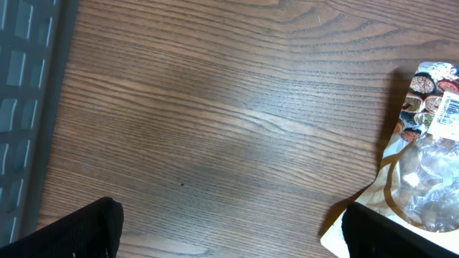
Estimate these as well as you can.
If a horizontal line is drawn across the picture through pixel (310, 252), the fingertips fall above it.
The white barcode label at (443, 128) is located 22.1 centimeters from the end effector's fingertips.
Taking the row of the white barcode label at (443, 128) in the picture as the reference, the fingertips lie below it.
